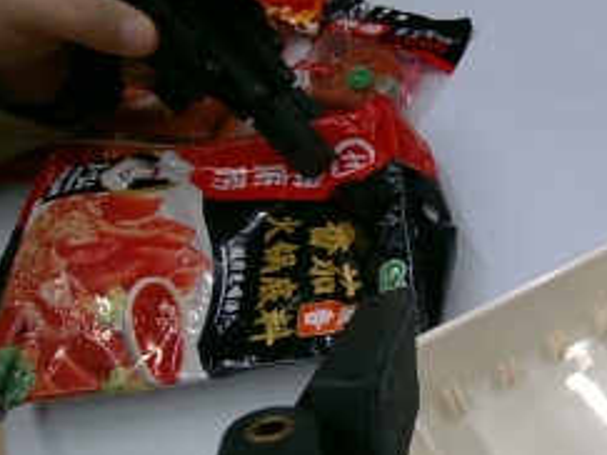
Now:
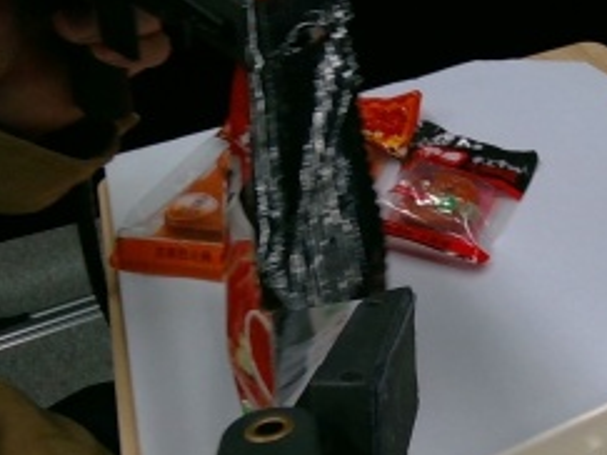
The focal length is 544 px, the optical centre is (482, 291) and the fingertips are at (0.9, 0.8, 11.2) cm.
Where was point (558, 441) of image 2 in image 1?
[473, 329]
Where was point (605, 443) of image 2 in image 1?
[538, 332]
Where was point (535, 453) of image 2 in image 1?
[452, 346]
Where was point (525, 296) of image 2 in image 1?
[455, 177]
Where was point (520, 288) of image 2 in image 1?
[450, 169]
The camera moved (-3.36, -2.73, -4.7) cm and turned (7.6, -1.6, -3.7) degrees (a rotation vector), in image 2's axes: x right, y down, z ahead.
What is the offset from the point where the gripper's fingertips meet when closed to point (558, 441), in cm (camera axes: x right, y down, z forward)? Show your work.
Same point in image 1: (473, 329)
Lens distortion: small
Corrected for the turn = (473, 329) rotated by (-7.6, 1.6, 3.7) degrees = (483, 402)
Parallax in x = 483 - 558 = -75 px
Pixels from centre = 483 - 482 = 1 px
Depth = (focal length × move right - pixels from centre × move ahead) / parallax = (544 × (-3.36) - 1 × (-4.7)) / (-75) = (-1827.84 - (-4.7)) / (-75) = -1823.14 / (-75) = 24.3 cm
Right of the camera = (x - centre x) × depth / focal length = (558 - 482) × 24.3 / 544 = 3.4 cm
Down from the camera = (y - centre y) × depth / focal length = (441 - 291) × 24.3 / 544 = 6.7 cm
From the fingertips = (right, down, depth) - fingertips = (3.4, 6.7, 24.3) - (0.9, 0.8, 11.2) = (2.5, 5.9, 13.1) cm
If I closed now, would that point be between the fingertips? no
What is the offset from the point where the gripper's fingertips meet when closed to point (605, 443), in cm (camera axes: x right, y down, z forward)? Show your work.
Same point in image 1: (538, 332)
Lens distortion: small
Corrected for the turn = (538, 332) rotated by (-7.6, 1.6, 3.7) degrees = (549, 410)
Parallax in x = 549 - 605 = -56 px
Pixels from centre = 549 - 482 = 67 px
Depth = (focal length × move right - pixels from centre × move ahead) / parallax = (544 × (-3.36) - 67 × (-4.7)) / (-56) = (-1827.84 - (-314.9)) / (-56) = -1512.94 / (-56) = 27.0 cm
Right of the camera = (x - centre x) × depth / focal length = (605 - 482) × 27.0 / 544 = 6.1 cm
Down from the camera = (y - centre y) × depth / focal length = (443 - 291) × 27.0 / 544 = 7.5 cm
From the fingertips = (right, down, depth) - fingertips = (6.1, 7.5, 27.0) - (0.9, 0.8, 11.2) = (5.2, 6.7, 15.8) cm
If I closed now, would that point be between the fingertips? no
